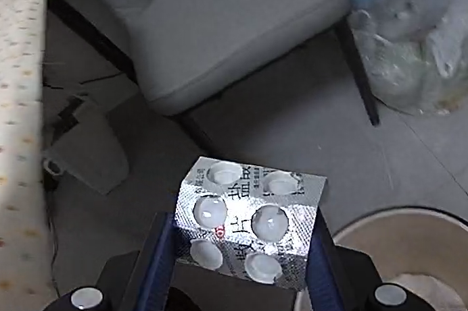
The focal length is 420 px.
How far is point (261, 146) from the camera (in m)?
1.119
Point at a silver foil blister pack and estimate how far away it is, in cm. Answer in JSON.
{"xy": [249, 223], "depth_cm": 10.6}
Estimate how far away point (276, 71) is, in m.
1.245
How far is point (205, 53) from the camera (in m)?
0.744
